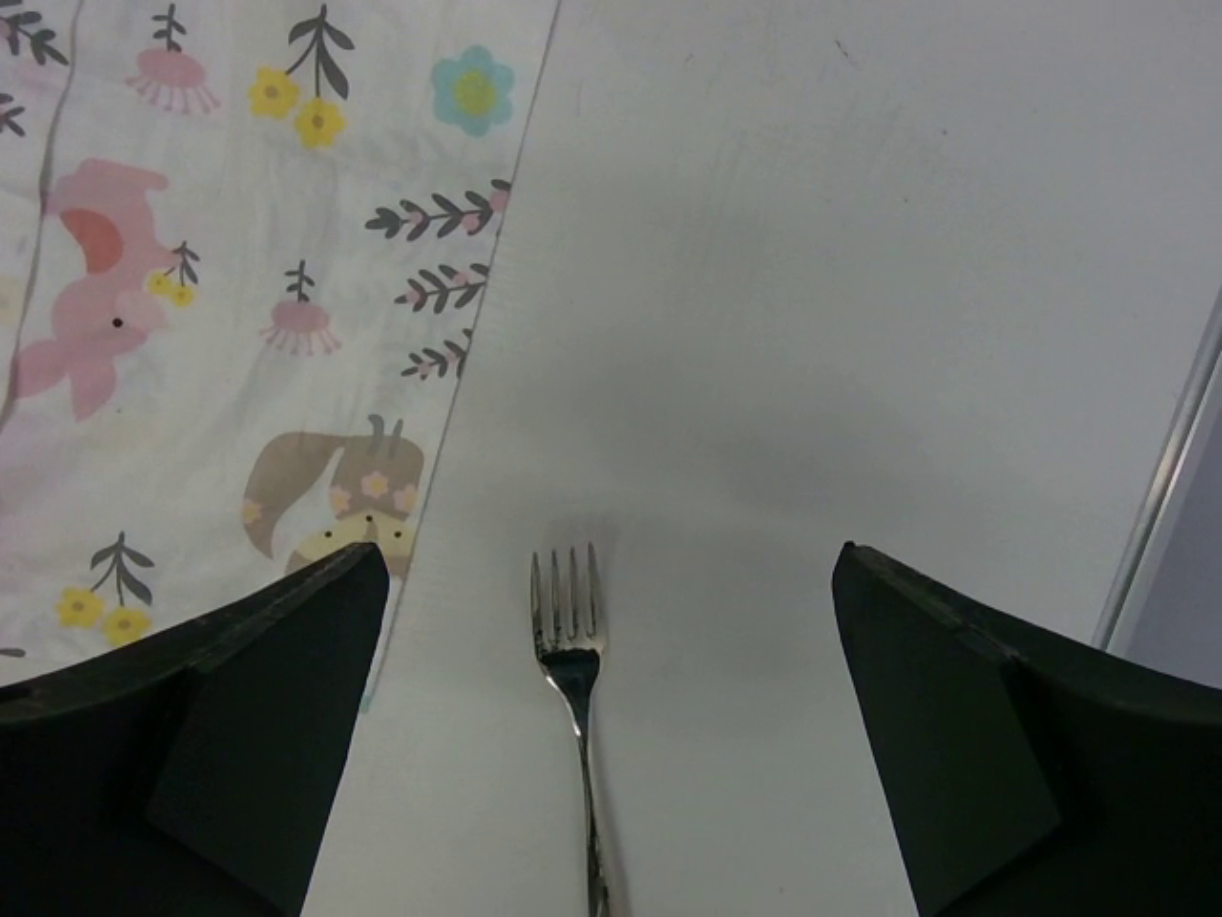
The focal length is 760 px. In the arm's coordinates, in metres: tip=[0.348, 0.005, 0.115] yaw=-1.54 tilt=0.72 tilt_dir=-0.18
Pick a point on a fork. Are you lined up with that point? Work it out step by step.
Fork: at (569, 631)
Going straight down, the gripper lands at: (551, 466)
Gap right in the image ≈ 0.006 m
Gap up in the image ≈ -0.060 m
Image right, in the arm's axes = (cos(yaw), sin(yaw)) = (cos(-1.54), sin(-1.54)) = (0.031, -1.000)
Image up, in the arm's axes = (-sin(yaw), cos(yaw)) = (1.000, 0.031)
Move = gap right · image right + gap up · image up = 0.006 · (0.031, -1.000) + (-0.060) · (1.000, 0.031) = (-0.060, -0.008) m
Goal = tip + move = (0.348, 0.005) + (-0.060, -0.008) = (0.288, -0.003) m
Length of the move = √((-0.060)² + (-0.008)²) = 0.061 m
Lined up (within 0.02 m)? 0.061 ≥ 0.02, so no
